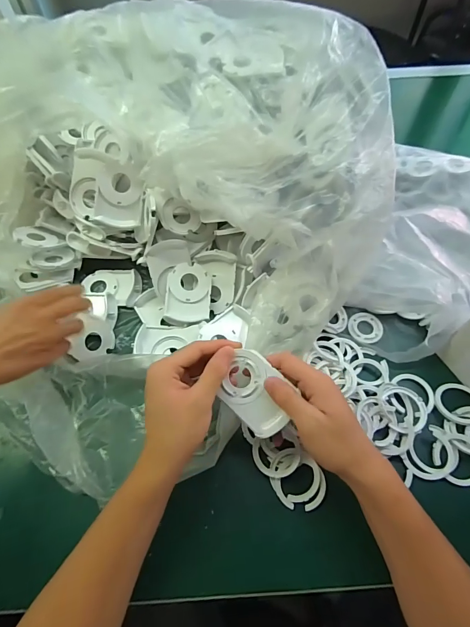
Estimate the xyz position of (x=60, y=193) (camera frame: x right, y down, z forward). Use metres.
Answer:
(-0.247, -0.170, 0.493)

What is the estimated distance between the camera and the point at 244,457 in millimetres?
374

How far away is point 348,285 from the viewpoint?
0.413 metres

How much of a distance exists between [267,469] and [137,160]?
390 millimetres

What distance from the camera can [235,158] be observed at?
38.9 cm

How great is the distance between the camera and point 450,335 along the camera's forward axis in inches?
16.01

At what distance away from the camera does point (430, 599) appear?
0.278m

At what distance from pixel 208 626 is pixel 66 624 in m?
0.298

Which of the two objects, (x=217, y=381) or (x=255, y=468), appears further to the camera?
(x=255, y=468)

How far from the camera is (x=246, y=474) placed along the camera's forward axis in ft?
1.212

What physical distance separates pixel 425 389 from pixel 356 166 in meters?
0.268

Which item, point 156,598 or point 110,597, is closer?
point 110,597

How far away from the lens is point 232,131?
1.218 ft

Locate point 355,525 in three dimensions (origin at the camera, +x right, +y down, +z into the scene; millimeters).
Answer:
(117, 204, 336)

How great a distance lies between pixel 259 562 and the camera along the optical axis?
1.110 feet

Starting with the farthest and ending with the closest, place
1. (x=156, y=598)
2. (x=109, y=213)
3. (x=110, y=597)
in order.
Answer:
(x=109, y=213), (x=156, y=598), (x=110, y=597)

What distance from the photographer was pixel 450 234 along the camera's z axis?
0.439m

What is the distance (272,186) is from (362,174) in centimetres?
9.4

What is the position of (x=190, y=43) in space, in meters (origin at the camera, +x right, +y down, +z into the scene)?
(-0.059, -0.360, 0.465)

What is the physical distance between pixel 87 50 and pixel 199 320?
0.380 m

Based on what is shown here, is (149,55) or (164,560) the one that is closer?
(164,560)

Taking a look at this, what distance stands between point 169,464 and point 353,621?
0.790 metres

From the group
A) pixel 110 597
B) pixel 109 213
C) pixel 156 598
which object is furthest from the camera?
pixel 109 213
